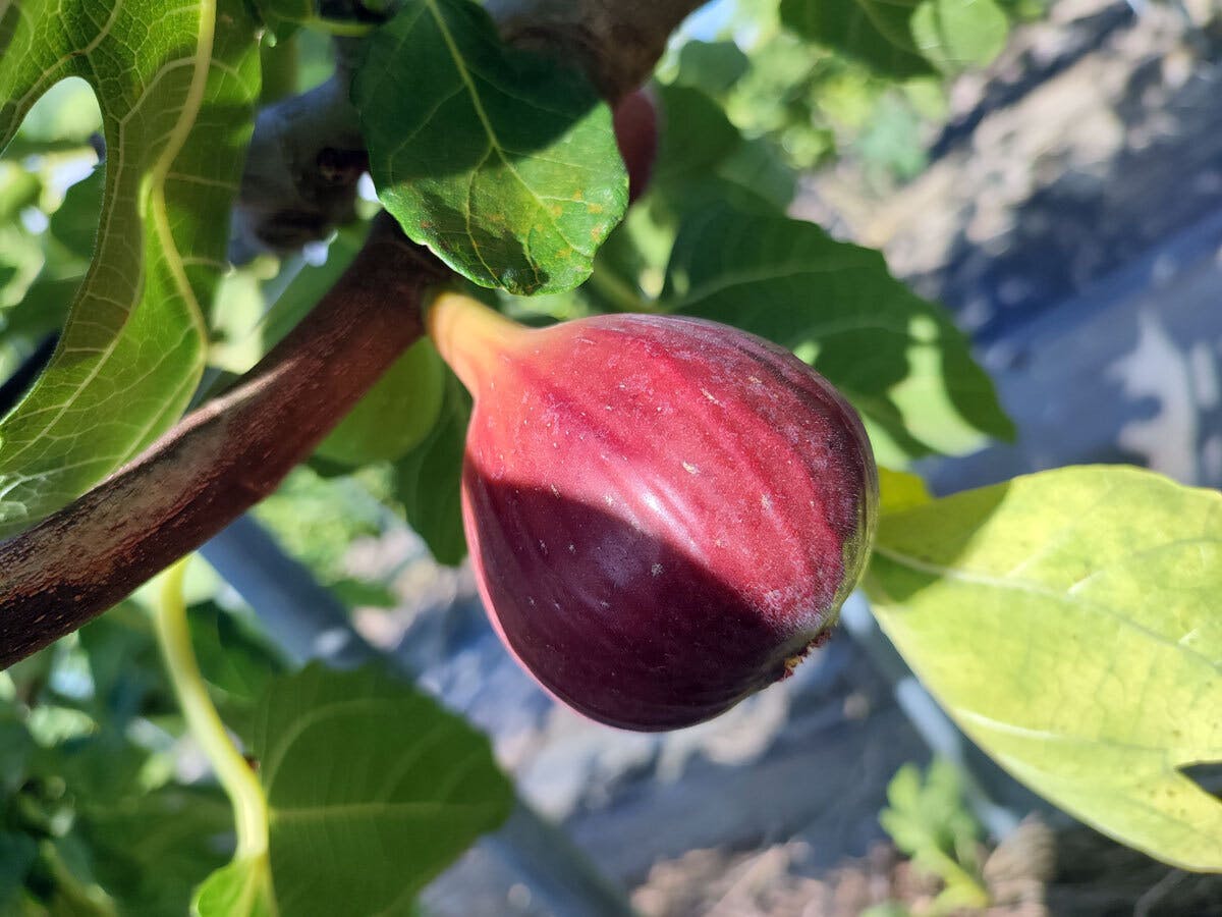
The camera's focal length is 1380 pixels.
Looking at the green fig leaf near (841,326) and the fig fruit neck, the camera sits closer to the fig fruit neck.
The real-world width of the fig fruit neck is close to 10 millimeters.
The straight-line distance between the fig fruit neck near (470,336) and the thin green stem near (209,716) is 80 millimeters.
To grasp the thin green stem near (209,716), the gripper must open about 5 millimeters.
